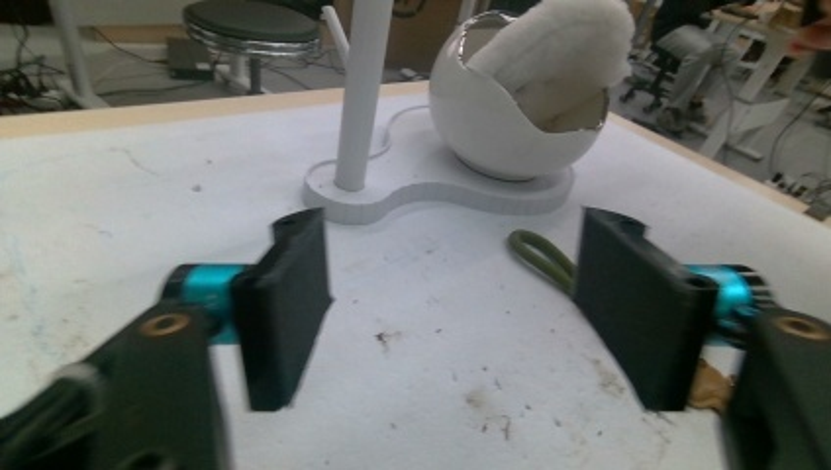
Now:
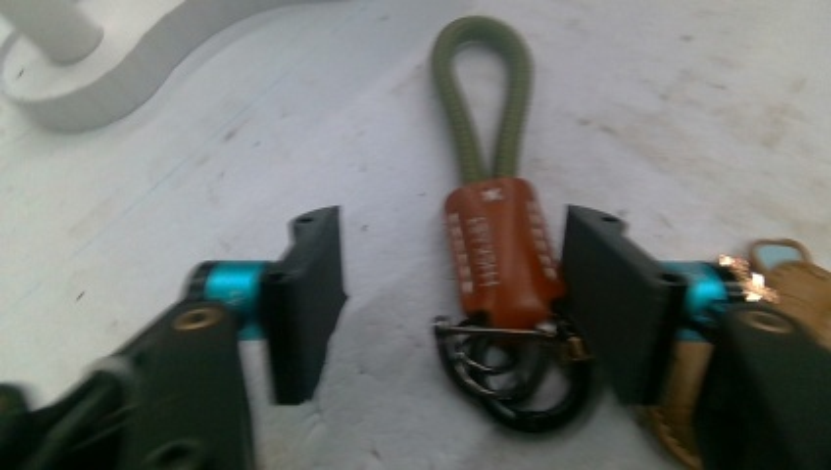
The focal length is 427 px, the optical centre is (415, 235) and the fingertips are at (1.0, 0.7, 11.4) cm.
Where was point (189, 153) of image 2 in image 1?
[407, 253]
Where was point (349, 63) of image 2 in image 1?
[491, 238]
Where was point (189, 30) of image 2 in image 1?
[405, 196]
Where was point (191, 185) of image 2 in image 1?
[411, 267]
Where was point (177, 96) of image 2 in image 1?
[395, 224]
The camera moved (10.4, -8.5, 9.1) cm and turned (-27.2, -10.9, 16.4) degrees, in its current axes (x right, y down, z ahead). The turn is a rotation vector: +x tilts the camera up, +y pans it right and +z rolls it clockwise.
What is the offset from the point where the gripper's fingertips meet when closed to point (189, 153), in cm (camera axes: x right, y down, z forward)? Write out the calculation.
In image 1: (407, 253)
Lens distortion: small
With the camera's turn undone = (407, 253) rotated by (27.2, 10.9, -16.4) degrees = (467, 28)
Parallax in x = 467 - 189 = 278 px
Pixels from centre = 467 - 415 = 52 px
Depth = (focal length × move right - pixels from centre × move ahead) / parallax = (427 × 10.4 - 52 × 9.1) / 278 = (4440.8 - 473.2) / 278 = 3967.6 / 278 = 14.3 cm
Right of the camera = (x - centre x) × depth / focal length = (189 - 415) × 14.3 / 427 = -7.6 cm
Down from the camera = (y - centre y) × depth / focal length = (153 - 235) × 14.3 / 427 = -2.7 cm
Offset = (right, down, depth) - fingertips = (-7.6, -2.7, 14.3) - (1.0, 0.7, 11.4) = (-8.6, -3.4, 2.9) cm
Between the fingers? no
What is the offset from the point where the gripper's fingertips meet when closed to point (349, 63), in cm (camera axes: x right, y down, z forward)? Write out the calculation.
In image 1: (491, 238)
Lens distortion: small
With the camera's turn undone = (491, 238) rotated by (27.2, 10.9, -16.4) degrees = (560, -26)
Parallax in x = 560 - 349 = 211 px
Pixels from centre = 560 - 415 = 145 px
Depth = (focal length × move right - pixels from centre × move ahead) / parallax = (427 × 10.4 - 145 × 9.1) / 211 = (4440.8 - 1319.5) / 211 = 3121.3 / 211 = 14.8 cm
Right of the camera = (x - centre x) × depth / focal length = (349 - 415) × 14.8 / 427 = -2.3 cm
Down from the camera = (y - centre y) × depth / focal length = (63 - 235) × 14.8 / 427 = -6.0 cm
Offset = (right, down, depth) - fingertips = (-2.3, -6.0, 14.8) - (1.0, 0.7, 11.4) = (-3.3, -6.7, 3.4) cm
Between the fingers? no
